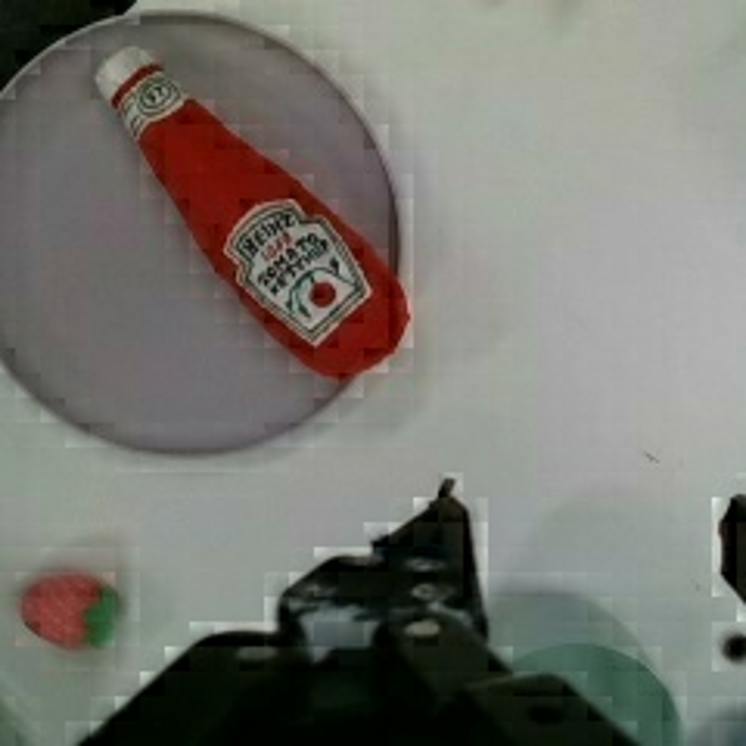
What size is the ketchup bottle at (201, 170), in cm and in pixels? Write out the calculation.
True size ~ 21.6 cm
Opposite edges: (99, 68), (387, 356)
Size in pixels = sqrt((387 - 99)**2 + (356 - 68)**2) = 407 px
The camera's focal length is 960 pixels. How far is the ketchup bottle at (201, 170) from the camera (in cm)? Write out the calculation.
Distance from the camera = focal length * true size / size in pixels = 960 * 21.6 / 407 = 50.9 cm
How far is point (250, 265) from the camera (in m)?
0.470
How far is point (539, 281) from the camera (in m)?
0.539
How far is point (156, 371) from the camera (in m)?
0.524
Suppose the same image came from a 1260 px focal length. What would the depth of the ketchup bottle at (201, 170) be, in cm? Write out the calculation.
Distance from the camera = focal length * true size / size in pixels = 1260 * 21.6 / 407 = 66.9 cm
